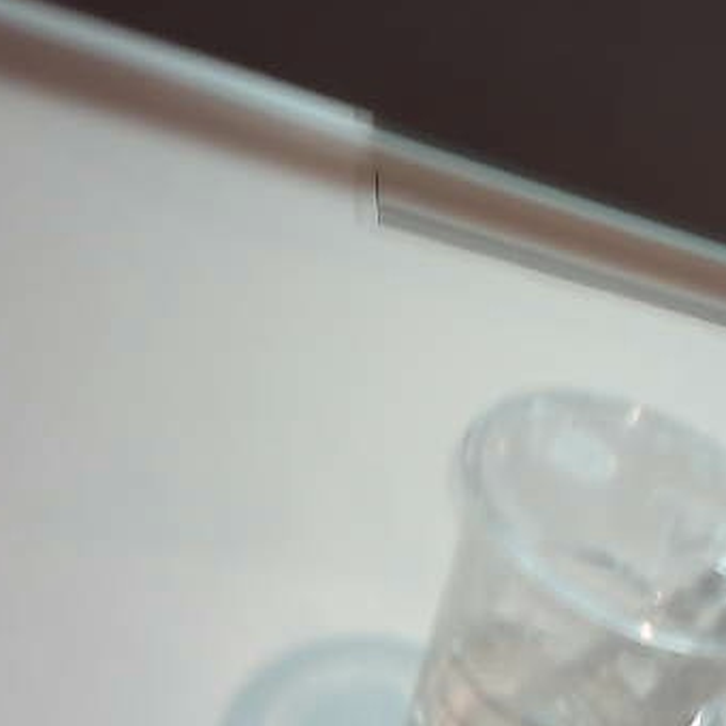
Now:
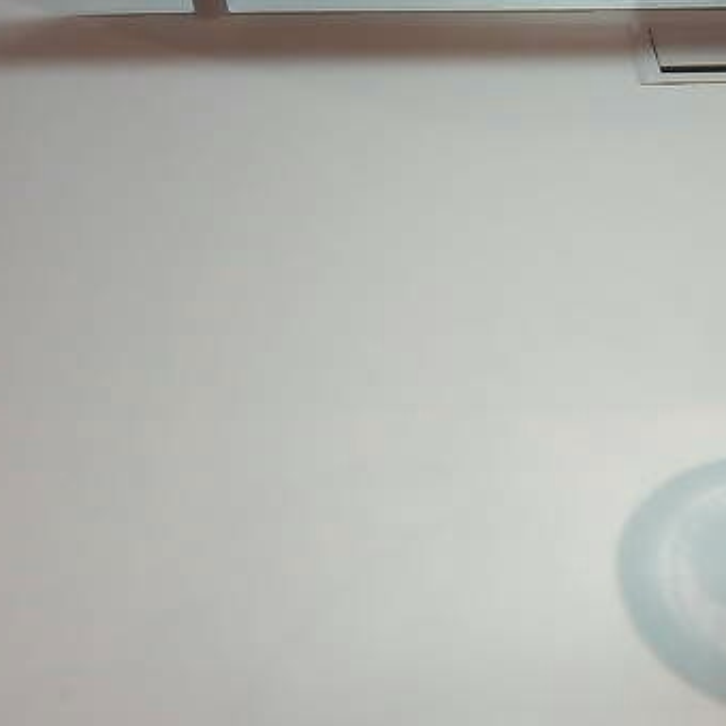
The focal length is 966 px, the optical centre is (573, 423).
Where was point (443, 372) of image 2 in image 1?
[72, 485]
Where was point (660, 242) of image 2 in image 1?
[337, 393]
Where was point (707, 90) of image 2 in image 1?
[416, 250]
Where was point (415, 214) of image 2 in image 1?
[85, 299]
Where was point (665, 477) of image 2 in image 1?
[283, 642]
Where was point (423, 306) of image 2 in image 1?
[69, 405]
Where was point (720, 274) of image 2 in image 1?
[386, 439]
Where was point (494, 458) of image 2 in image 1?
[106, 593]
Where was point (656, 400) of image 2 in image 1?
[294, 558]
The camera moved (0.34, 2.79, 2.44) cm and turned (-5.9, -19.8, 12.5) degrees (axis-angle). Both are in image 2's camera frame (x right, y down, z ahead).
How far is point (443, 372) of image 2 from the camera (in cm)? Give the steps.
In image 1: (72, 485)
Lens distortion: small
Corrected for the turn = (72, 485) rotated by (5.9, 19.8, -12.5) degrees = (455, 445)
Shift in y = 445 - 372 = 73 px
Pixels from centre = 445 - 423 = 22 px
Depth = (focal length * move down - pixels from centre * move ahead) / shift = (966 * 2.79 - 22 * 2.44) / 73 = (2695.14 - 53.68) / 73 = 2641.46 / 73 = 36.2 cm
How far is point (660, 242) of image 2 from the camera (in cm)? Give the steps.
In image 1: (337, 393)
Lens distortion: small
Corrected for the turn = (337, 393) rotated by (5.9, 19.8, -12.5) degrees = (661, 309)
Shift in y = 309 - 242 = 67 px
Pixels from centre = 309 - 423 = -114 px
Depth = (focal length * move down - pixels from centre * move ahead) / shift = (966 * 2.79 - (-114) * 2.44) / 67 = (2695.14 - (-278.16)) / 67 = 2973.3 / 67 = 44.4 cm
